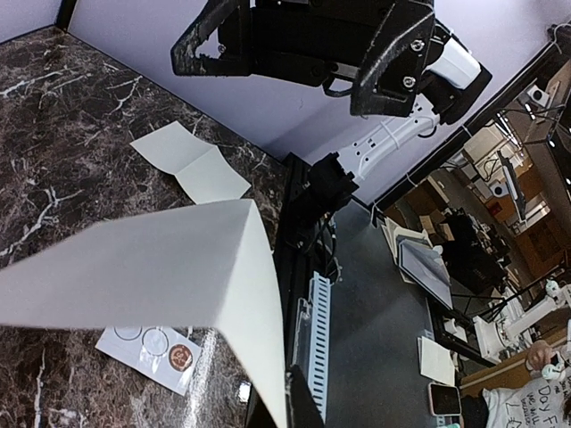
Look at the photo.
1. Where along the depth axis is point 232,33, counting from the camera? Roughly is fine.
17 cm
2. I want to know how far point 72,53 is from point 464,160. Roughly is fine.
98 cm
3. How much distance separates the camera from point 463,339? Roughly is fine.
74 cm
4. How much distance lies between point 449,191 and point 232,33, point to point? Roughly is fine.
435 cm
